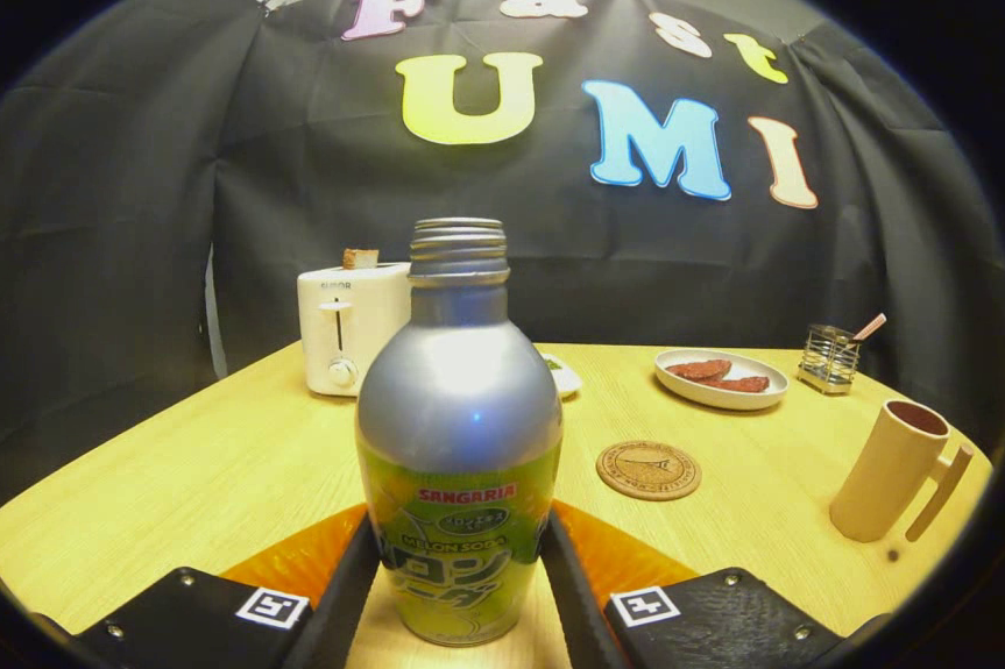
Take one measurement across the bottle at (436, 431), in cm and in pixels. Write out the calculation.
Physical size: about 5.5 cm
Edges: (356, 431), (561, 431)
Apparent size = 561 - 356 = 205 px
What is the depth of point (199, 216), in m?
0.644
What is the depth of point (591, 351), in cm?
60.2
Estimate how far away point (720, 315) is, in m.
0.708
